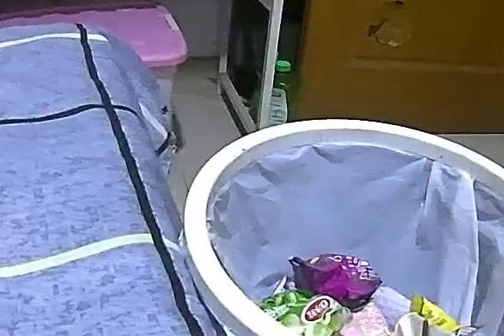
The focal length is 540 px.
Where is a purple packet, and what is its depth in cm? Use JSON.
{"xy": [334, 273], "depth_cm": 36.7}
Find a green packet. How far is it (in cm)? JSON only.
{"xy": [304, 310], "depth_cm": 30.9}
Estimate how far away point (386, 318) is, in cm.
39.6
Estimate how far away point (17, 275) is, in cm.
24.0
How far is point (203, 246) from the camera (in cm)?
27.4
